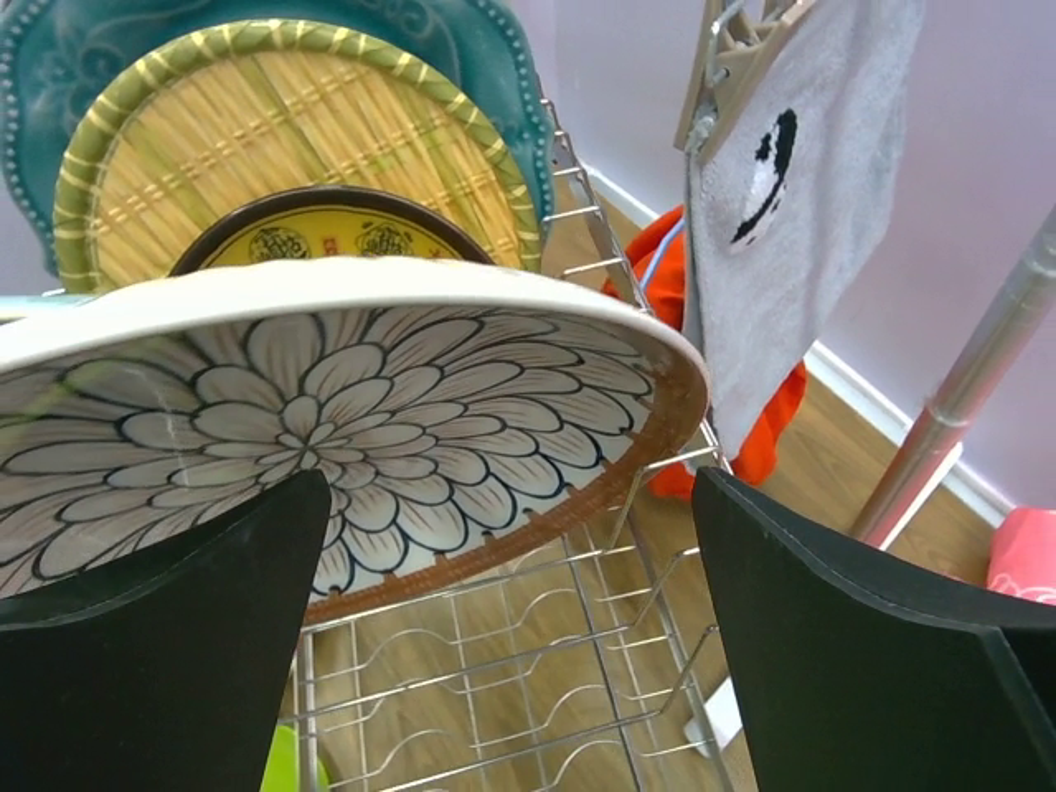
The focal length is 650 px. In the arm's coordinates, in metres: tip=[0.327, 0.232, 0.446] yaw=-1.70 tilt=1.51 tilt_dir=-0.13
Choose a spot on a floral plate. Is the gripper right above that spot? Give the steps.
Floral plate: at (363, 429)
Spot straight below the gripper: (505, 484)
Error right in the image ≈ -0.040 m
Error up in the image ≈ 0.026 m
Image right, in the arm's axes = (cos(yaw), sin(yaw)) = (cos(-1.70), sin(-1.70)) = (-0.129, -0.992)
Image up, in the arm's axes = (-sin(yaw), cos(yaw)) = (0.992, -0.129)
Move = error right × image right + error up × image up = -0.040 × (-0.129, -0.992) + 0.026 × (0.992, -0.129) = (0.031, 0.036) m
Goal = tip + move = (0.327, 0.232) + (0.031, 0.036) = (0.358, 0.268) m
Distance to move = √(0.031² + 0.036²) = 0.048 m
Lined up (within 0.02 m)? 0.048 ≥ 0.02, so no
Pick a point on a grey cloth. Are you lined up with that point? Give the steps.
Grey cloth: at (809, 149)
Spot straight below the gripper: (505, 484)
Error right in the image ≈ 0.140 m
Error up in the image ≈ 0.210 m
Image right, in the arm's axes = (cos(yaw), sin(yaw)) = (cos(-1.70), sin(-1.70)) = (-0.129, -0.992)
Image up, in the arm's axes = (-sin(yaw), cos(yaw)) = (0.992, -0.129)
Move = error right × image right + error up × image up = 0.140 × (-0.129, -0.992) + 0.210 × (0.992, -0.129) = (0.190, -0.166) m
Goal = tip + move = (0.327, 0.232) + (0.190, -0.166) = (0.517, 0.066) m
Distance to move = √(0.190² + (-0.166)²) = 0.252 m
Lined up (within 0.02 m)? 0.252 ≥ 0.02, so no
